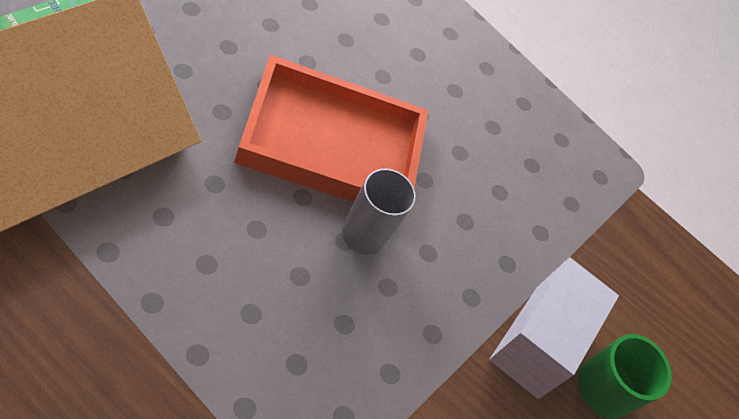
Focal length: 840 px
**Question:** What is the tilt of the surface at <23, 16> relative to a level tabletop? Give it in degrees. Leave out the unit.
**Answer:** 0

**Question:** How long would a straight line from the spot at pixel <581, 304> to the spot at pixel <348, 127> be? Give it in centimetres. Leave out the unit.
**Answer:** 21

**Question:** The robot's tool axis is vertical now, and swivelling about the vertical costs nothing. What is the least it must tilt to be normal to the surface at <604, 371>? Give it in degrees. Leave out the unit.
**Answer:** 89

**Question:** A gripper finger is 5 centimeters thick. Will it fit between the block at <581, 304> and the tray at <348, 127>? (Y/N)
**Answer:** Y

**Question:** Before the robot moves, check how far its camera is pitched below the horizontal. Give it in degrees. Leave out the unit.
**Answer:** 55

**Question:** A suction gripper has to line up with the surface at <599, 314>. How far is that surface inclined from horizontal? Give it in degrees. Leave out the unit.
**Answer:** 0

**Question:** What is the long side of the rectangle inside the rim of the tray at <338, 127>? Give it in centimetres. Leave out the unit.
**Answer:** 11

